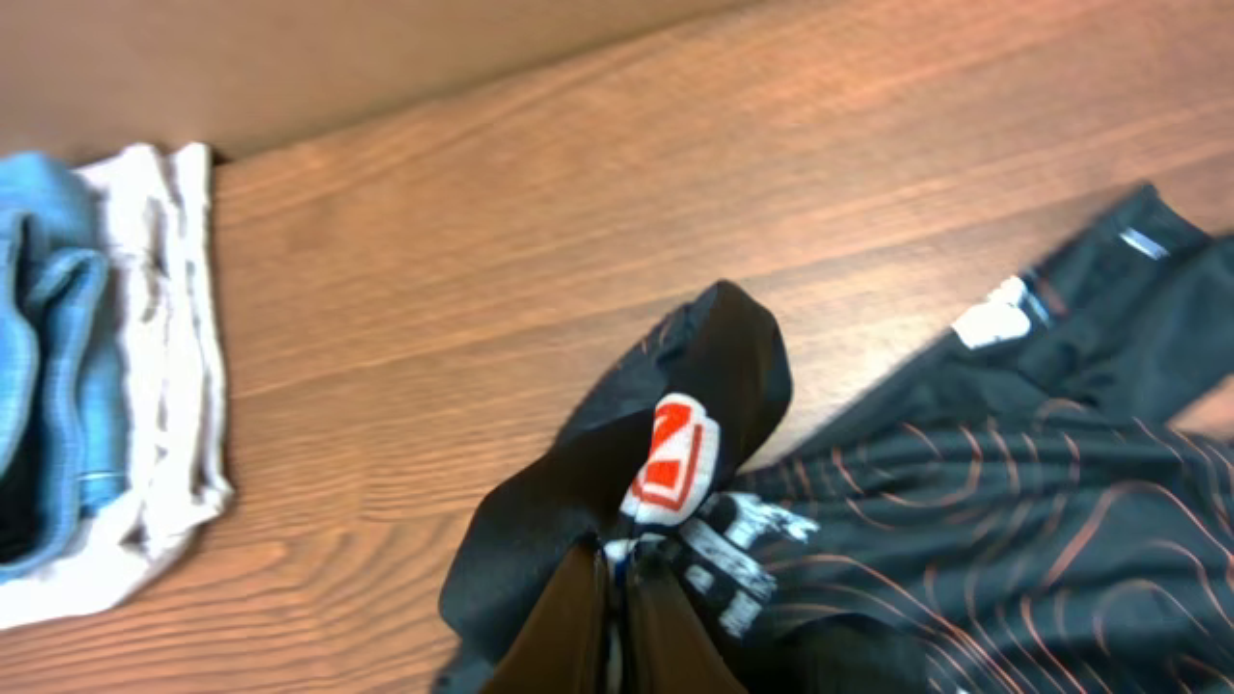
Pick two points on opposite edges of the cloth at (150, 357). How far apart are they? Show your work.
Actual span ≈ 28.7 cm
Edge pixels: (102, 607), (191, 145)
Span in the image = sqrt((191 - 102)^2 + (607 - 145)^2) = 470 px
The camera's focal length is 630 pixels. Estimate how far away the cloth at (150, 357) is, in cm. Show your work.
Distance = focal length * actual span / span in the image = 630 * 28.7 / 470 = 38.5 cm
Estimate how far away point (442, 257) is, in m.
0.364
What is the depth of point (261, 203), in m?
0.408
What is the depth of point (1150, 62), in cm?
29.5
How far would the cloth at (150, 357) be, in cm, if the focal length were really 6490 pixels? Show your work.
Distance = focal length * actual span / span in the image = 6490 * 28.7 / 470 = 396.3 cm
